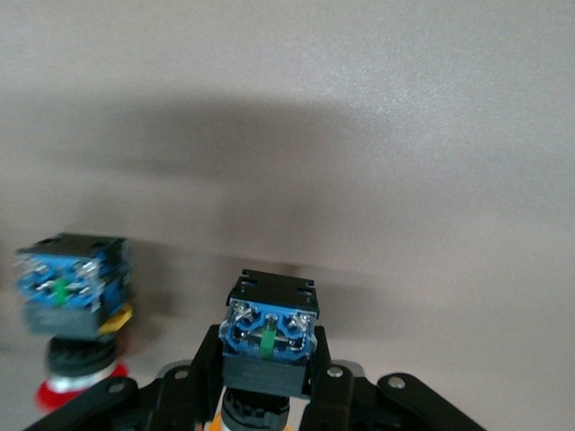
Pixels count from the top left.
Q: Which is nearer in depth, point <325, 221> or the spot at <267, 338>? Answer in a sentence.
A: The spot at <267, 338> is nearer.
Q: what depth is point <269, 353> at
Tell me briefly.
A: 13.5 cm from the camera.
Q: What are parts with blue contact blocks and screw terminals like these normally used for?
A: Switching electrical circuits
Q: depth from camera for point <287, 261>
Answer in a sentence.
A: The depth is 17.2 cm.
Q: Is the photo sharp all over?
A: No, it looks rather soft and grainy, and the item on the left is blurry.
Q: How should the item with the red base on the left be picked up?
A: Grip it gently by its solid sides, keeping clear of the exposed metal terminals.
